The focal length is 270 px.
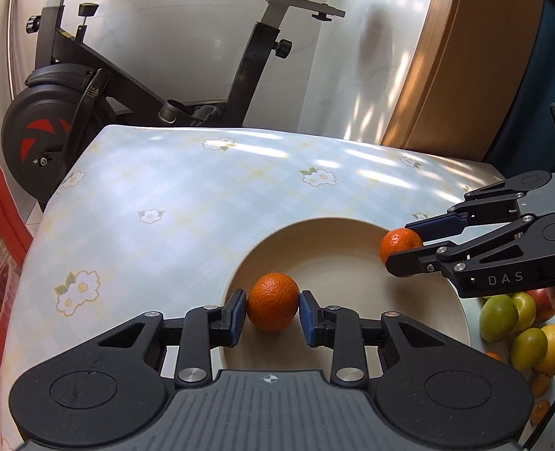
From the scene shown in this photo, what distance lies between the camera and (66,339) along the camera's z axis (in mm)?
133

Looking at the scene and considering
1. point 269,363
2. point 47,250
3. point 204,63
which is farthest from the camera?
point 204,63

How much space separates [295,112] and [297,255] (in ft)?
3.13

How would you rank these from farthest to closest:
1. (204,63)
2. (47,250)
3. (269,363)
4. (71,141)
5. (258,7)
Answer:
1. (204,63)
2. (258,7)
3. (71,141)
4. (47,250)
5. (269,363)

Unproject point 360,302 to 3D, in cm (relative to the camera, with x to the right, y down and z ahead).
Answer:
(6.7, 6.1, 20.0)

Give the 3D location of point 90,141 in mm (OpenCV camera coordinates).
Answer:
(-540, -245, 597)

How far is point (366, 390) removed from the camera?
0.06 metres

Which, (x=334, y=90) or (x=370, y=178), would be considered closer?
(x=370, y=178)

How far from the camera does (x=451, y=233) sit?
179 mm

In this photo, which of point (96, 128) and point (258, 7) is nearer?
point (96, 128)

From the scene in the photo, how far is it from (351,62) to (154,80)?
0.68 meters

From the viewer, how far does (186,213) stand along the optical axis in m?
0.24

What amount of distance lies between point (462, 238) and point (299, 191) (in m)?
0.22

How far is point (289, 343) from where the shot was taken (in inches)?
6.58

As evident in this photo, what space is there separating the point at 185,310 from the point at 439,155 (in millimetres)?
604

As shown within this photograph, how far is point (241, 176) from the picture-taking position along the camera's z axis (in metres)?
0.29

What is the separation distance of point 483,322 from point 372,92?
572 mm

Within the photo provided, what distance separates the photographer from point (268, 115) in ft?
3.33

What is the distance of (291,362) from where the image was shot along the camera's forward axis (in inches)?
6.21

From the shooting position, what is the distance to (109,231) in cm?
20.9

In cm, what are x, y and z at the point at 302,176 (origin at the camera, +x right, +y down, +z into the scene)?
(3.0, -5.8, 31.2)

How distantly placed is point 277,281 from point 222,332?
0.05 m

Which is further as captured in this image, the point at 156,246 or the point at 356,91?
the point at 356,91
